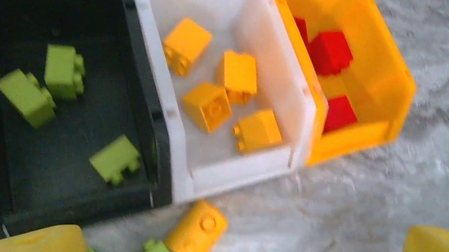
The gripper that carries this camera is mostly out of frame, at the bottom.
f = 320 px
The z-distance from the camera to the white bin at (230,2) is 306mm.
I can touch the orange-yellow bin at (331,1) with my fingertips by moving 99mm right, 42mm up and 313mm forward.
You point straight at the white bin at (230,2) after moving 12mm left and 44mm up.
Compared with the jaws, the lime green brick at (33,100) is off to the left.
